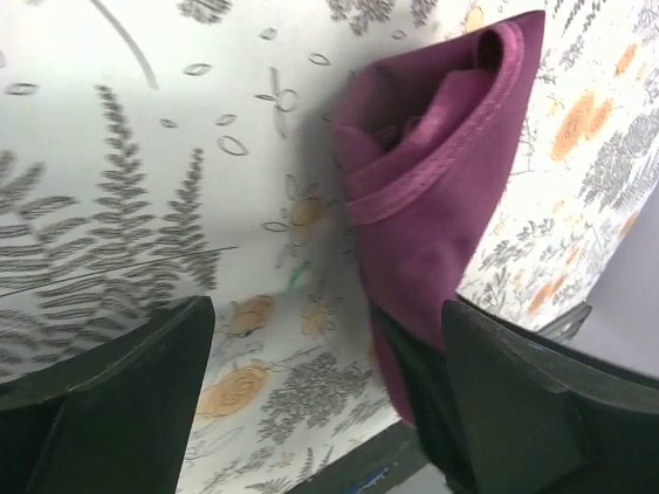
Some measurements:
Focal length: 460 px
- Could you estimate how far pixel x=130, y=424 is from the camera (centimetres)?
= 9.1
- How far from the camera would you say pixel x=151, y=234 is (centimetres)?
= 12.5
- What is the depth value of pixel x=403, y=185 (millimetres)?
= 127
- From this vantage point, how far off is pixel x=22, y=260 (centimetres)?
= 10.5
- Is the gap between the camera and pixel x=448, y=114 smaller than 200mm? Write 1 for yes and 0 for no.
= 1
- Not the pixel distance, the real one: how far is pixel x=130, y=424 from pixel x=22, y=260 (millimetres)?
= 47
